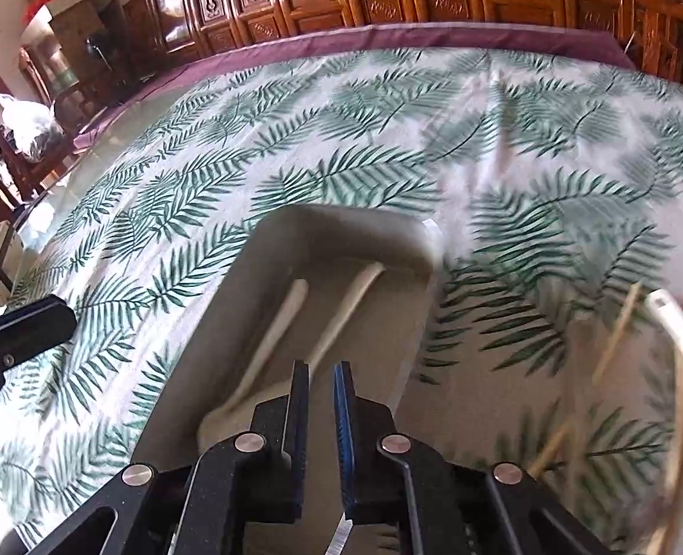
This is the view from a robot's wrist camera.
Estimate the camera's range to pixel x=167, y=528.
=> About 59 millimeters.
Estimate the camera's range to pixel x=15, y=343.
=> About 98 millimeters.
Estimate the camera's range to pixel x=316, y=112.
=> About 426 millimeters.
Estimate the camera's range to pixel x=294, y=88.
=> About 499 millimeters.
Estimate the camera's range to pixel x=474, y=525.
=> About 64 millimeters.
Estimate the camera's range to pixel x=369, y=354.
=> About 218 millimeters.
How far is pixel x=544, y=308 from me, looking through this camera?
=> The depth is 208 millimeters.
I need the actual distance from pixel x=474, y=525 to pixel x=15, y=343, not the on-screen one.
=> Around 167 millimeters, point to point.
